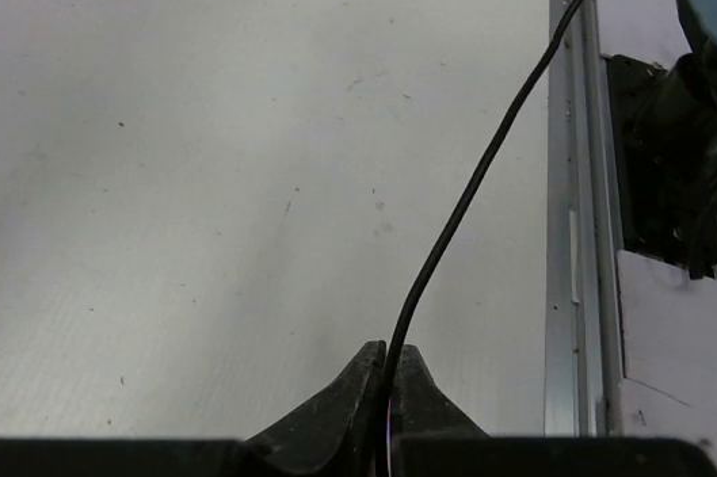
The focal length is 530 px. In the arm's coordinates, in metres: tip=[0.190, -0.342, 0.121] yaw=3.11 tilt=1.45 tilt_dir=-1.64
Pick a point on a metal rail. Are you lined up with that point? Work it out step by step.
Metal rail: at (578, 237)
Going straight down, the gripper lands at: (340, 457)
Offset right in the picture ≈ 0.142 m
Offset up in the picture ≈ 0.149 m
Picture right, in the arm's axes = (cos(yaw), sin(yaw)) = (cos(3.11), sin(3.11)) = (-1.000, 0.032)
Picture up, in the arm's axes = (-sin(yaw), cos(yaw)) = (-0.032, -1.000)
Move = offset right × picture right + offset up × picture up = 0.142 × (-1.000, 0.032) + 0.149 × (-0.032, -1.000) = (-0.147, -0.144) m
Target = tip + move = (0.190, -0.342) + (-0.147, -0.144) = (0.043, -0.486) m
Length of the move = √((-0.147)² + (-0.144)²) = 0.206 m
Lined up (within 0.02 m)? 0.206 ≥ 0.02, so no
